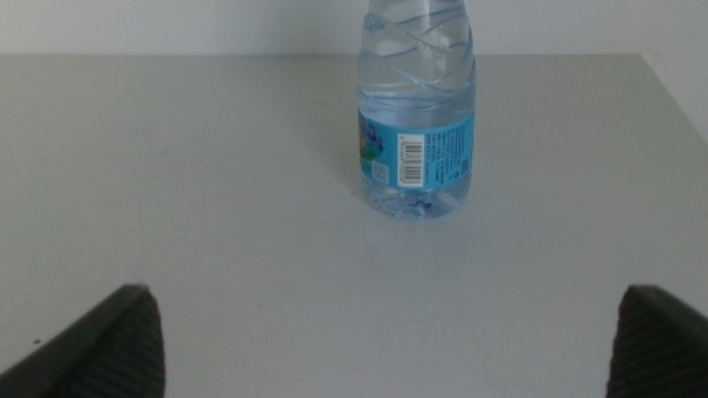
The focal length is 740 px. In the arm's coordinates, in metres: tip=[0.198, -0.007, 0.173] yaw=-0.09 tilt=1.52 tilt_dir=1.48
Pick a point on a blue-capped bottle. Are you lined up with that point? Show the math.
Blue-capped bottle: at (415, 53)
Where the gripper would land, going straight down: below the image
Error right in the image ≈ 0.023 m
Error up in the image ≈ 0.255 m
Image right, in the arm's axes = (cos(yaw), sin(yaw)) = (cos(-0.09), sin(-0.09)) = (0.996, -0.090)
Image up, in the arm's axes = (-sin(yaw), cos(yaw)) = (0.090, 0.996)
Move = error right * image right + error up * image up = 0.023 * (0.996, -0.090) + 0.255 * (0.090, 0.996) = (0.046, 0.252) m
New position = tip + move = (0.198, -0.007) + (0.046, 0.252) = (0.244, 0.245) m
Distance to move = sqrt(0.046^2 + 0.252^2) = 0.256 m
Lined up (within 0.02 m)? 0.256 >= 0.02, so no
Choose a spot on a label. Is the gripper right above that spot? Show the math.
Label: at (411, 159)
Where the gripper would land, going straight down: below the image
Error right in the image ≈ 0.021 m
Error up in the image ≈ 0.255 m
Image right, in the arm's axes = (cos(yaw), sin(yaw)) = (cos(-0.09), sin(-0.09)) = (0.996, -0.090)
Image up, in the arm's axes = (-sin(yaw), cos(yaw)) = (0.090, 0.996)
Move = error right * image right + error up * image up = 0.021 * (0.996, -0.090) + 0.255 * (0.090, 0.996) = (0.044, 0.252) m
New position = tip + move = (0.198, -0.007) + (0.044, 0.252) = (0.242, 0.245) m
Distance to move = sqrt(0.044^2 + 0.252^2) = 0.256 m
Lined up (within 0.02 m)? 0.256 >= 0.02, so no
